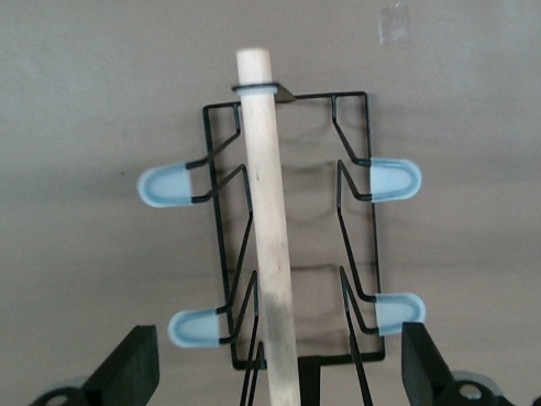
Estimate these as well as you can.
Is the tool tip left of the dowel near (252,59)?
no
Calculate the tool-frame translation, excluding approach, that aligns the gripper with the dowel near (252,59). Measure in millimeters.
12mm to the left; 106mm up
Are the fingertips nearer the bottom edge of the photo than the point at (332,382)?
no
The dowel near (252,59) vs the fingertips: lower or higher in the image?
higher
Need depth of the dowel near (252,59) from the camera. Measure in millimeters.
172mm
